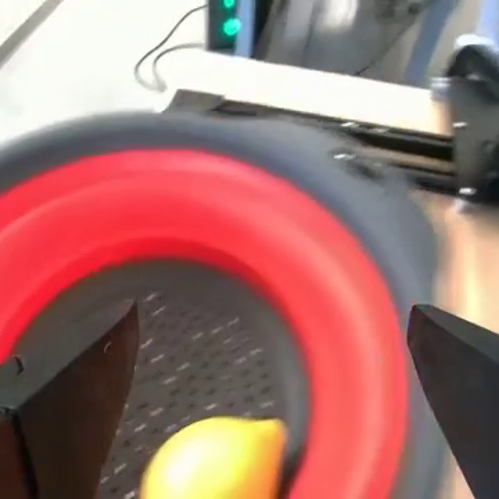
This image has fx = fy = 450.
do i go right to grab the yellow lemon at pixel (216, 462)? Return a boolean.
False

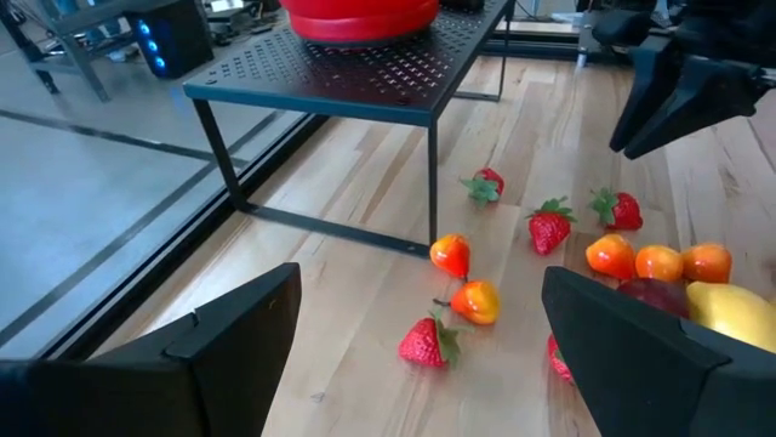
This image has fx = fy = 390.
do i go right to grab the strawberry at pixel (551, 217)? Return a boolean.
True

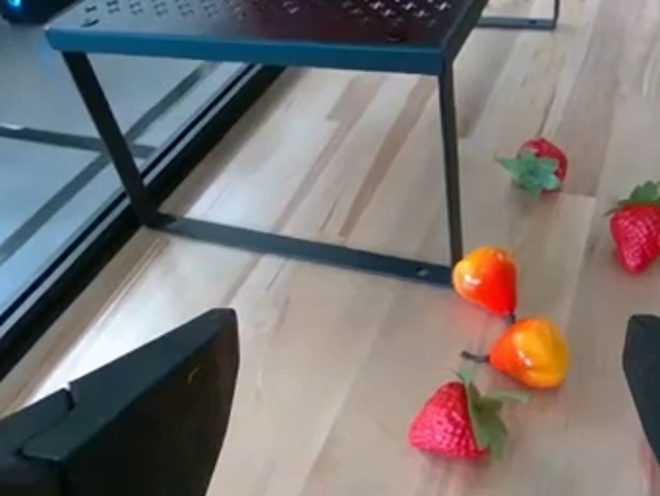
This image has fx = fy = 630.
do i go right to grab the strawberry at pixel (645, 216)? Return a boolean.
True

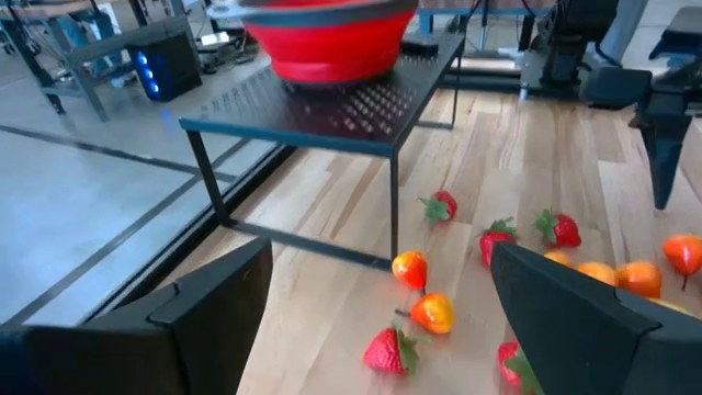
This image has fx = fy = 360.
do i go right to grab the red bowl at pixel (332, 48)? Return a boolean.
False

